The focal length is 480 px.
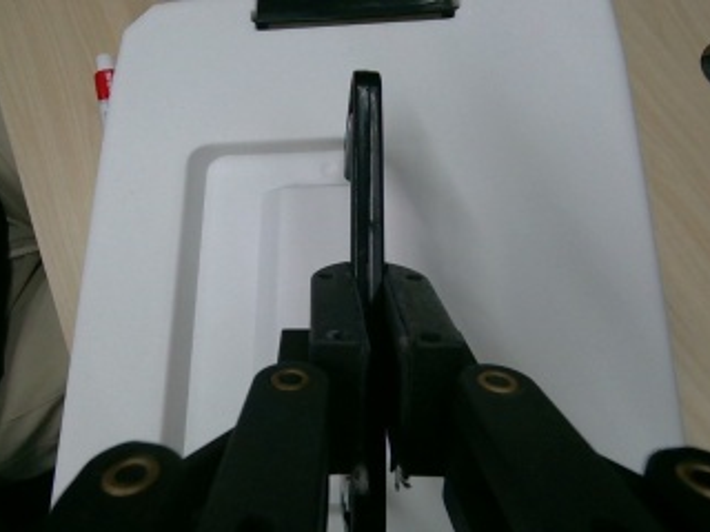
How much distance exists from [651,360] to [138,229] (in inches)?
5.52

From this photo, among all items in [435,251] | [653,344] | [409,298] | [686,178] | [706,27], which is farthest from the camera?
[706,27]

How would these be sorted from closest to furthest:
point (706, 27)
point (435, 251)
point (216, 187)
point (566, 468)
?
1. point (566, 468)
2. point (435, 251)
3. point (216, 187)
4. point (706, 27)

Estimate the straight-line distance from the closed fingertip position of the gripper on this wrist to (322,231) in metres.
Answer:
0.035

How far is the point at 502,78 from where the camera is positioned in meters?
0.149

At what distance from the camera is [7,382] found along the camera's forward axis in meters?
0.387

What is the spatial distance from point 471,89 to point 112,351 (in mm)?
131

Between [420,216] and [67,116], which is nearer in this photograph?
[420,216]

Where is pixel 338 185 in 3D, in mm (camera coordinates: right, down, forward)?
(-5, -24, 145)

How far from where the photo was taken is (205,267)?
0.148 metres

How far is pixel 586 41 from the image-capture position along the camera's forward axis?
149 mm

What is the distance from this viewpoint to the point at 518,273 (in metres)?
0.128

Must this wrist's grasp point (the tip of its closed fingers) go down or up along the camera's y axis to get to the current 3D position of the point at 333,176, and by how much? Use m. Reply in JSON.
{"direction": "up", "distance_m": 0.036}

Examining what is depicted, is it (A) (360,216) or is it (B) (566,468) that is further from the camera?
(A) (360,216)

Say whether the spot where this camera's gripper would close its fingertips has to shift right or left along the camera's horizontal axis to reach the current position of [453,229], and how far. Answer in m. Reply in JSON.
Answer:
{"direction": "right", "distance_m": 0.027}

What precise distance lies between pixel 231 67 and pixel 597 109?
0.114 metres

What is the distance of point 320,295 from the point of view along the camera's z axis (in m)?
0.091

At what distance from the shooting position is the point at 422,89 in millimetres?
152

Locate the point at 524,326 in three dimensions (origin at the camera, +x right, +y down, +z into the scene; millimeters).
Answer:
(41, 15, 122)

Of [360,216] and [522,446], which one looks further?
[360,216]

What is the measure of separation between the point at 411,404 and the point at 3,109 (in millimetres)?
439

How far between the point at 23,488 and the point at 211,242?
45.4 cm

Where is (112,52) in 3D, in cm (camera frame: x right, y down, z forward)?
(-19.9, -17.6, 37.9)

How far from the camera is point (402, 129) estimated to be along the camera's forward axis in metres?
0.150

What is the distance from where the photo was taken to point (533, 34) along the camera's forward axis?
15.2cm

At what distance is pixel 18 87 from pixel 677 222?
1.660ft

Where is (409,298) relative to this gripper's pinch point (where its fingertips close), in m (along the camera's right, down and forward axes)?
(0.010, -0.003, -0.024)
